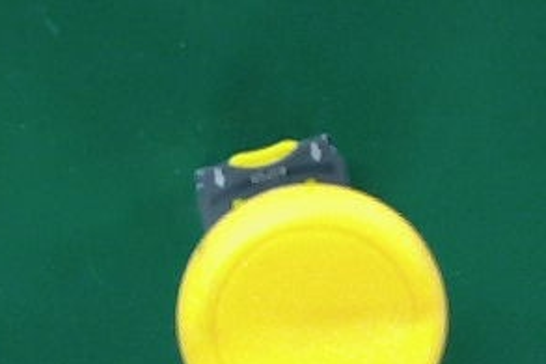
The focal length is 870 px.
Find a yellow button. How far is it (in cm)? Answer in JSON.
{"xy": [312, 303], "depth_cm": 15.0}
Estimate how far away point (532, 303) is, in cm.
19.3
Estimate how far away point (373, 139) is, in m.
0.190
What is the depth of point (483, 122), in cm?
18.9
